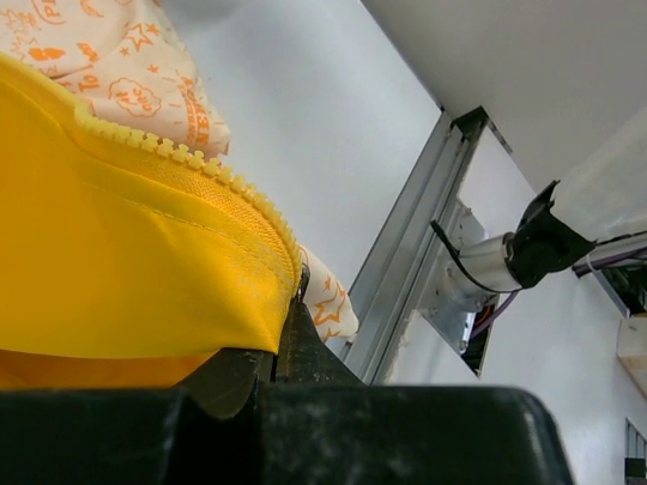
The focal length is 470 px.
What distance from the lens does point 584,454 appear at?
2.198 feet

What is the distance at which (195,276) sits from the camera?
116 millimetres

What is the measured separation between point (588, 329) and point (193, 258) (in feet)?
2.79

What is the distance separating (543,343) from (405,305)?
0.959ft

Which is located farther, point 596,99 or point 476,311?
point 596,99

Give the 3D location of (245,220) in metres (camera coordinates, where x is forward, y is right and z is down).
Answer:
(0.121, -0.020, -0.006)

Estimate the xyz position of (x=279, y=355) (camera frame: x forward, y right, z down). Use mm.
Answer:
(99, -9, 24)

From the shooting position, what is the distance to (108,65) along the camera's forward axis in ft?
1.12

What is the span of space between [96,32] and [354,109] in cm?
30.0

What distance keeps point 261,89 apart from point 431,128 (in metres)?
0.29

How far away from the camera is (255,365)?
9.2 cm

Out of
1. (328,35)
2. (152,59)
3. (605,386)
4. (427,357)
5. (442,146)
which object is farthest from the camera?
(605,386)

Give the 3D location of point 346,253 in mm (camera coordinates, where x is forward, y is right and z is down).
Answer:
(488, 24, 11)

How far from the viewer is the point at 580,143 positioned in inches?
29.12

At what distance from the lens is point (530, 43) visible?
26.36 inches

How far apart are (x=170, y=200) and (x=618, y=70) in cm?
72.6

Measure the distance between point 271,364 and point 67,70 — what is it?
1.048ft

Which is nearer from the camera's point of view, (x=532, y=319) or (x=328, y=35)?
(x=328, y=35)

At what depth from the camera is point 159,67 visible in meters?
0.37

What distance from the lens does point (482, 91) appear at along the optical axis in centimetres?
74.1

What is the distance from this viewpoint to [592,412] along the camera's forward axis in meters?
0.72

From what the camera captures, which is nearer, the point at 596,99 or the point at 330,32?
the point at 330,32

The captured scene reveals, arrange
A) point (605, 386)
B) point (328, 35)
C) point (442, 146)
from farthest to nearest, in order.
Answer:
point (605, 386) > point (442, 146) > point (328, 35)
